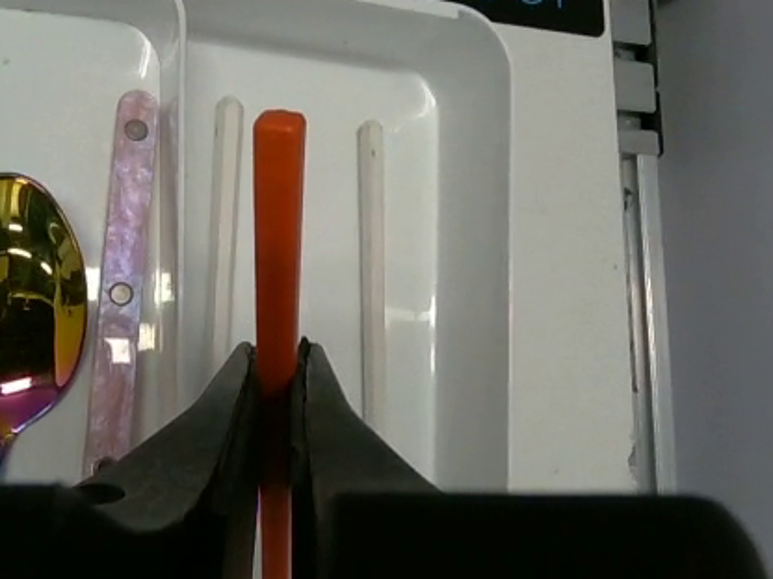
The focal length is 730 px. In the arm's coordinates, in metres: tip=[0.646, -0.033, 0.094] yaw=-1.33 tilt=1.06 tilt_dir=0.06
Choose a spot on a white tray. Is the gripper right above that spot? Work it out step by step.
White tray: pixel (6, 47)
Going straight down, the gripper lands at: (218, 368)
Error right in the image ≈ -0.063 m
Error up in the image ≈ 0.088 m
Image right, in the arm's axes = (cos(yaw), sin(yaw)) = (cos(-1.33), sin(-1.33)) = (0.238, -0.971)
Image up, in the arm's axes = (-sin(yaw), cos(yaw)) = (0.971, 0.238)
Move = error right * image right + error up * image up = -0.063 * (0.238, -0.971) + 0.088 * (0.971, 0.238) = (0.070, 0.082) m
Goal = tip + move = (0.646, -0.033) + (0.070, 0.082) = (0.716, 0.049) m
Length of the move = sqrt(0.070^2 + 0.082^2) = 0.108 m
Lined up (within 0.02 m)? 0.108 >= 0.02, so no
